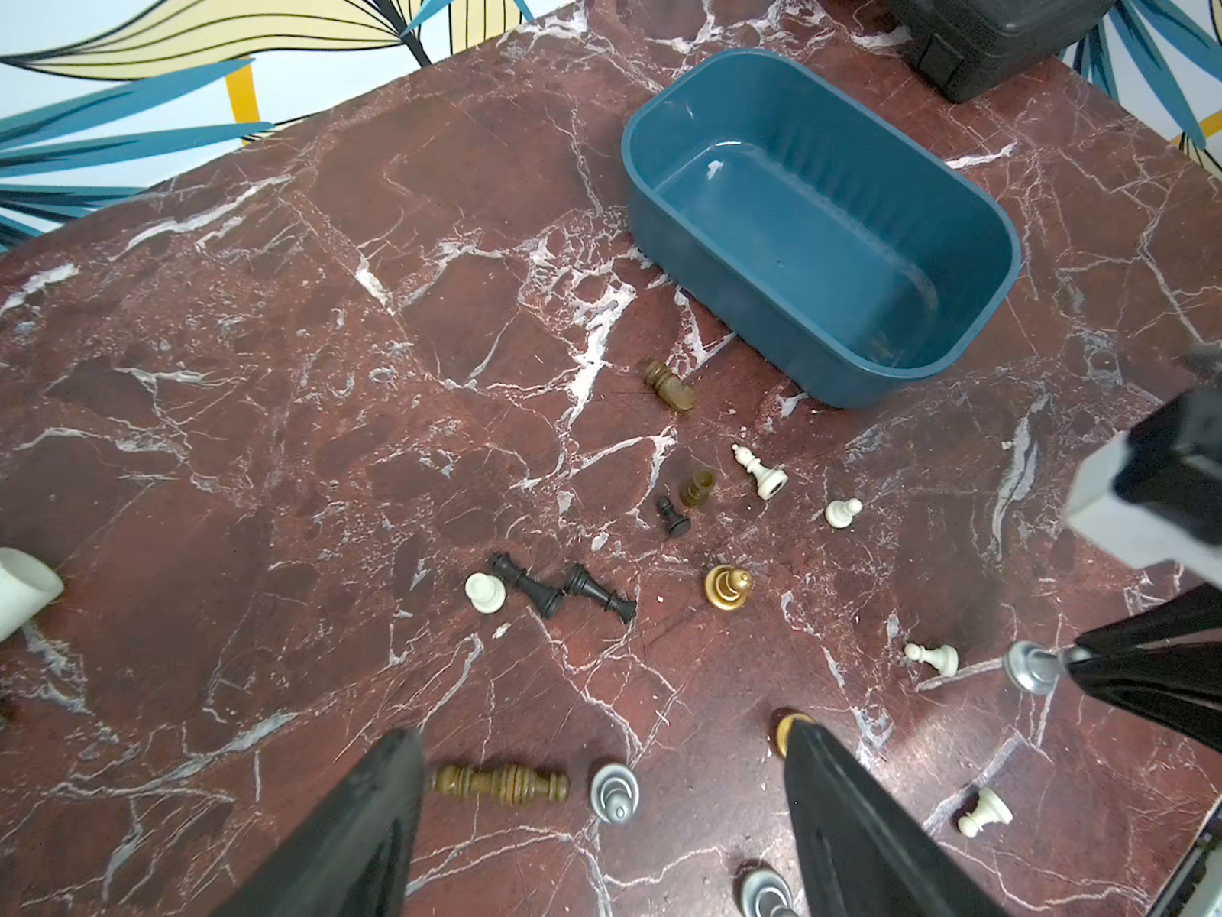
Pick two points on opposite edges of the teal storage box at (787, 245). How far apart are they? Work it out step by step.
Actual size ≈ 17.0 cm
Edges: (724, 323), (888, 124)
Size in pixels = √((888 − 724)² + (323 − 124)²) = 258 px
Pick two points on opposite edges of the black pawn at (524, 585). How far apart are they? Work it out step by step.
Actual size ≈ 4.7 cm
Edges: (488, 562), (557, 607)
Size in pixels = √((557 − 488)² + (607 − 562)²) = 82 px
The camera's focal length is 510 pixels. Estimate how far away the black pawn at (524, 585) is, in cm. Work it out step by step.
Depth = focal length × actual size ÷ size in pixels = 510 × 4.7 ÷ 82 = 29.2 cm
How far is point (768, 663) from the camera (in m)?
0.293
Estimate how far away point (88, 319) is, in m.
0.339
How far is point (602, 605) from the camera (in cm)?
29.7
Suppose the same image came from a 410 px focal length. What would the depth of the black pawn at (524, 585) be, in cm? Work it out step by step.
Depth = focal length × actual size ÷ size in pixels = 410 × 4.7 ÷ 82 = 23.5 cm
